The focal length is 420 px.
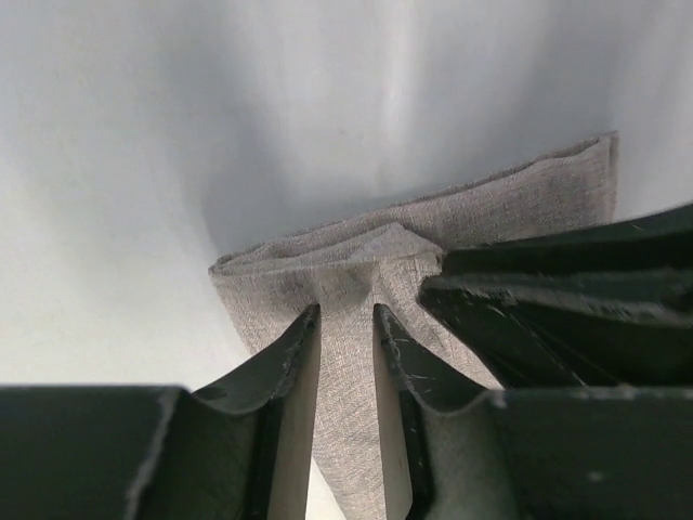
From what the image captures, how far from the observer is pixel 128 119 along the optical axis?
0.143 meters

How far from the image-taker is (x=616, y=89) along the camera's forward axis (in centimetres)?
16.5

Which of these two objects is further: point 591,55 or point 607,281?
point 591,55

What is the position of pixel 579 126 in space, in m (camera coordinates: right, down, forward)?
(0.093, -0.053, 0.169)

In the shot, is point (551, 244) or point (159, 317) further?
point (159, 317)

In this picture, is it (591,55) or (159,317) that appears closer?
(591,55)

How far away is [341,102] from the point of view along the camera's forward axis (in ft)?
0.496

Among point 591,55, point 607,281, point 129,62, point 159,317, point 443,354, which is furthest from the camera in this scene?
point 443,354

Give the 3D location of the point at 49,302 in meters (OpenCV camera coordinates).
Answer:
(-0.119, 0.017, 0.168)

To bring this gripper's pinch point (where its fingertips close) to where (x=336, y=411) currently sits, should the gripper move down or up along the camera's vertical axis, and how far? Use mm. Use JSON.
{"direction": "down", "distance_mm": 54}

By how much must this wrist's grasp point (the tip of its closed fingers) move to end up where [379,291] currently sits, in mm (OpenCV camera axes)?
(14, -5, 24)

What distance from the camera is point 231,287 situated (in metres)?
0.157

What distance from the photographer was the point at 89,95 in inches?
5.43

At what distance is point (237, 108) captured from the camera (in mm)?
147

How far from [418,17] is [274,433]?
0.138m

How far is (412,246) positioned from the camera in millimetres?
163

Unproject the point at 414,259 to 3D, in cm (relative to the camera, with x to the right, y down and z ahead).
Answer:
(2.6, 0.0, 16.8)

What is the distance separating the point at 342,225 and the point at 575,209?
3.77 inches

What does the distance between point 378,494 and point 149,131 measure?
212 mm

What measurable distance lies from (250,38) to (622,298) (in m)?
0.133

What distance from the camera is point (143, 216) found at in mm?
158

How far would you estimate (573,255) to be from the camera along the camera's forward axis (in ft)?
0.443

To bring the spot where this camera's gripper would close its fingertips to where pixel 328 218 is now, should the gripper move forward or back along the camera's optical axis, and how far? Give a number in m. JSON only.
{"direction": "forward", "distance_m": 0.021}

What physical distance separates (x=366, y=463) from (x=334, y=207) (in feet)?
0.453

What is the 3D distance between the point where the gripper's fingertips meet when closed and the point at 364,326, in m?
0.035

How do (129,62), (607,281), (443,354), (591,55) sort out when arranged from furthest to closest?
(443,354), (591,55), (129,62), (607,281)

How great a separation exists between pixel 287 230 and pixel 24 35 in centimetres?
10.1
